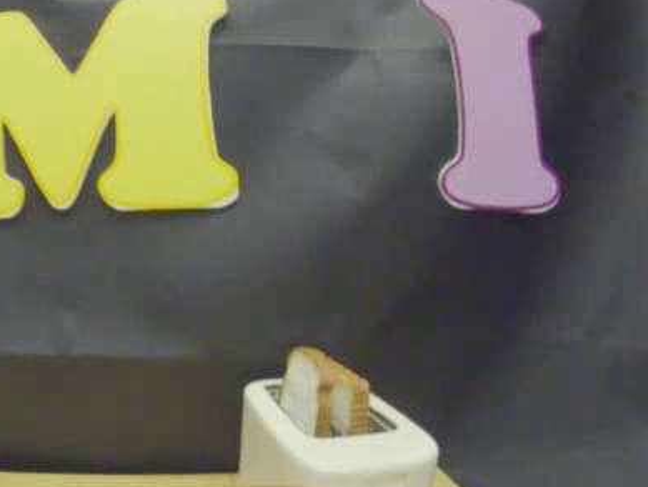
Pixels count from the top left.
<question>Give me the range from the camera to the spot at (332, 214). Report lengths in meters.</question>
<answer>Approximately 0.604 m</answer>
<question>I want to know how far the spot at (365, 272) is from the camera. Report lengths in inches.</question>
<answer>Approximately 24.3 in</answer>
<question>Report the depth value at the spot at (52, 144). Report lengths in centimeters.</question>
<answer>Approximately 57.8 cm</answer>
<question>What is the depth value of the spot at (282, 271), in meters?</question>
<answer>Approximately 0.601 m</answer>
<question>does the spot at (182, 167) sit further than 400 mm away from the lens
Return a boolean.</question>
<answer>True</answer>
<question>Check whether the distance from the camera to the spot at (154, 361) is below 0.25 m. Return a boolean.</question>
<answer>False</answer>
